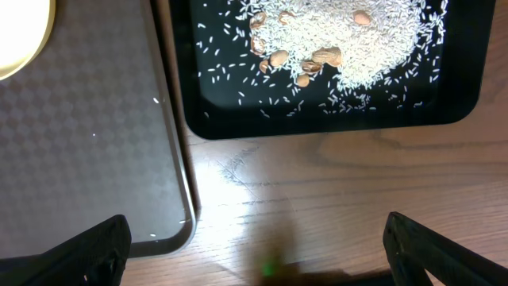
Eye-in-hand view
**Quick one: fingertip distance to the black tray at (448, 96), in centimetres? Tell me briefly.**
Distance from the claw tips to the black tray at (448, 96) is estimated at 28 cm.

